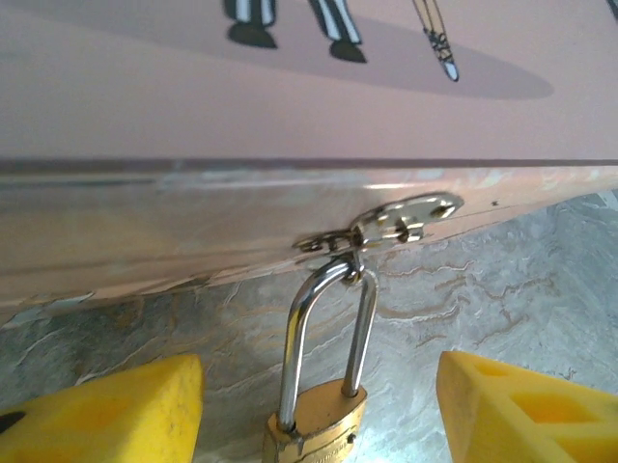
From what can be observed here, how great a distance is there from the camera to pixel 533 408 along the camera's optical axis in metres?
0.070

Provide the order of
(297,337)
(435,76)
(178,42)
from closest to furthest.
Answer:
(178,42) < (435,76) < (297,337)

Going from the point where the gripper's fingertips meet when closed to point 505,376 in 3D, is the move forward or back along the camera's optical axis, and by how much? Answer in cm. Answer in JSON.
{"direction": "back", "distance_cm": 1.8}

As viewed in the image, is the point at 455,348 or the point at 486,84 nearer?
the point at 486,84

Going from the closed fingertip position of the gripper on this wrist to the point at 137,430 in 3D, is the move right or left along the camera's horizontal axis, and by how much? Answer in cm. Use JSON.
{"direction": "left", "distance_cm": 3.0}

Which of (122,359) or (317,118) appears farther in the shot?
(122,359)

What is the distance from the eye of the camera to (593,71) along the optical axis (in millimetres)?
104

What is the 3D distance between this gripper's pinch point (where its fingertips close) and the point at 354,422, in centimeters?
2.5

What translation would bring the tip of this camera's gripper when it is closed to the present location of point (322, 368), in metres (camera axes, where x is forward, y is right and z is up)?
(0.037, 0.002, -0.012)

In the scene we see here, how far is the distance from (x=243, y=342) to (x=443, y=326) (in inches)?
3.58

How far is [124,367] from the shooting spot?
0.332ft

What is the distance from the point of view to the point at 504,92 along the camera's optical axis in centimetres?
7.4

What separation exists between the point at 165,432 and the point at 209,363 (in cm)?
4.1

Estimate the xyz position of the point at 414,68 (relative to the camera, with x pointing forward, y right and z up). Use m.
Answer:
(0.061, 0.016, 0.027)

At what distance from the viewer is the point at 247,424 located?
112 mm

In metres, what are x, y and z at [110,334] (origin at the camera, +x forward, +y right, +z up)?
(0.102, -0.055, -0.028)

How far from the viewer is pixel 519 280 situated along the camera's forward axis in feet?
0.664

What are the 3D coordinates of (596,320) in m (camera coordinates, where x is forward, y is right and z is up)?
(0.229, 0.173, -0.054)

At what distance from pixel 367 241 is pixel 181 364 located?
0.049 m

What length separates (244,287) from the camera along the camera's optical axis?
12.5cm

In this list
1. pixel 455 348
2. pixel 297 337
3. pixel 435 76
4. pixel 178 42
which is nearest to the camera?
pixel 178 42

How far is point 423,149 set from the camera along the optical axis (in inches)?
2.20

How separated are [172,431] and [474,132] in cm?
8.0

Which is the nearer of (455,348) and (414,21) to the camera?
(414,21)

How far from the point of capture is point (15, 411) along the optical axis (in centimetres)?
6.5

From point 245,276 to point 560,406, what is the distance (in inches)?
3.31

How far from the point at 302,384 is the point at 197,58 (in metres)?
0.109
